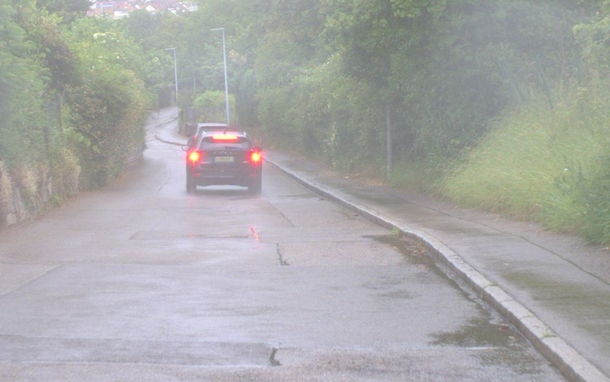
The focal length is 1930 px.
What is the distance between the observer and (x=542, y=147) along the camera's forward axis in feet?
90.4

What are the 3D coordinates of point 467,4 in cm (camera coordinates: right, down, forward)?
(282, -322, 3346)

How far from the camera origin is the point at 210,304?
16.4m

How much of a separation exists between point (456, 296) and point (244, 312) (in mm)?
2256

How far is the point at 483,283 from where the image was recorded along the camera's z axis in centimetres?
1744

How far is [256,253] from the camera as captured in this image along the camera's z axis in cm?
2306

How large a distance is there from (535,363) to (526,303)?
2586 mm

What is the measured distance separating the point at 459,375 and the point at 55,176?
2224cm

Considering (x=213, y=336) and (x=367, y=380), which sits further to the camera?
(x=213, y=336)

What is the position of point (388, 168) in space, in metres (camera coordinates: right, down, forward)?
(2.13, -0.57, 48.82)

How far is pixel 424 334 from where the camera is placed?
45.0 ft

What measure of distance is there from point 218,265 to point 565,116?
899 cm

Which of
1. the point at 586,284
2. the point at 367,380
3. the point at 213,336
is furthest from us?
the point at 586,284

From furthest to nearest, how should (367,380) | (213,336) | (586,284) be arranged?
(586,284) → (213,336) → (367,380)

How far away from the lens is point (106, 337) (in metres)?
13.5

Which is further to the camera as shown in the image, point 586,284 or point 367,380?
point 586,284

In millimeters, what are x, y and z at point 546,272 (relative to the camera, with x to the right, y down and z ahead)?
(2212, 738, 17716)

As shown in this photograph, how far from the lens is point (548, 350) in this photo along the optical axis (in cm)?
1297

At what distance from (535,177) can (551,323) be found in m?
12.4

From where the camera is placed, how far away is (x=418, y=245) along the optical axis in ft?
80.6

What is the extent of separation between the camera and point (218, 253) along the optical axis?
76.0 ft

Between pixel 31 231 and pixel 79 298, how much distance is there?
396 inches
